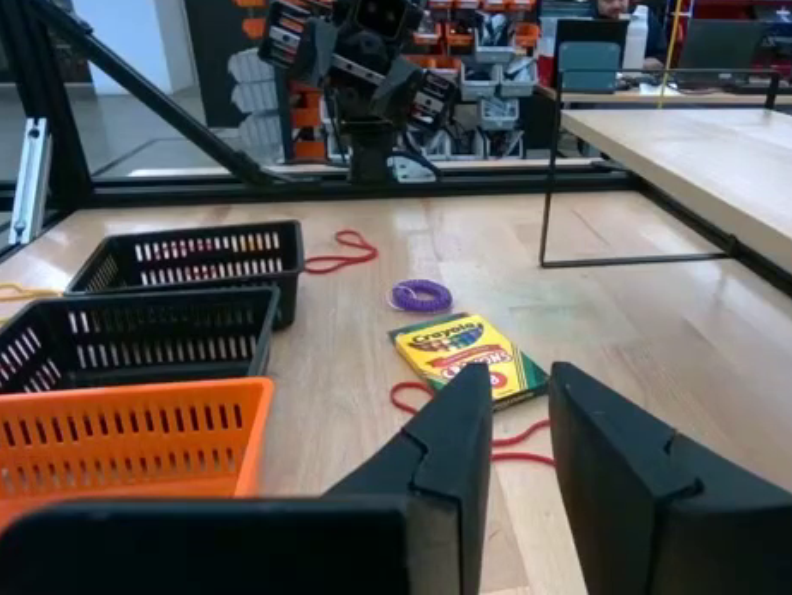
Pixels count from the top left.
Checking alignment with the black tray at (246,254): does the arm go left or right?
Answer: left
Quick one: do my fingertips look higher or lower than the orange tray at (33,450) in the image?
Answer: higher
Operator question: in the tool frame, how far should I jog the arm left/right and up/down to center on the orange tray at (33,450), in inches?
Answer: left: 8.8 in and down: 4.5 in
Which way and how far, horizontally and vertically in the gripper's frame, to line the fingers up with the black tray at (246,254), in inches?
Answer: left: 8.0 in and down: 3.4 in
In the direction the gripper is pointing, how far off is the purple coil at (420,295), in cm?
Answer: 35.3 cm
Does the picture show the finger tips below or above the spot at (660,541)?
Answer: above
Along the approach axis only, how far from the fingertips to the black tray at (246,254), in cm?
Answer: 37.0 cm
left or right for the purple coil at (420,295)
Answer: left
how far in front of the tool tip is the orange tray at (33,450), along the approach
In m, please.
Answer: 0.128 m
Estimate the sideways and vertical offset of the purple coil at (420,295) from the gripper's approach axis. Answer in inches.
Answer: left: 1.9 in and down: 4.7 in
